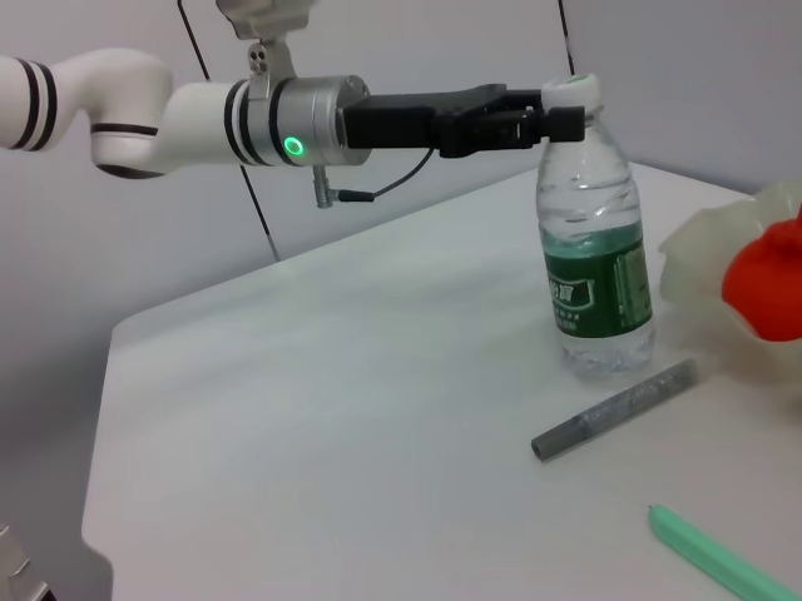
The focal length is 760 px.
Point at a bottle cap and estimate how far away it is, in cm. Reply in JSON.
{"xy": [580, 90], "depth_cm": 41.8}
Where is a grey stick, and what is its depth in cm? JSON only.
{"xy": [678, 378], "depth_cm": 44.7}
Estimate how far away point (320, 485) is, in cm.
46.5
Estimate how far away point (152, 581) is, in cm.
42.7
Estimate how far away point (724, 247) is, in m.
0.520
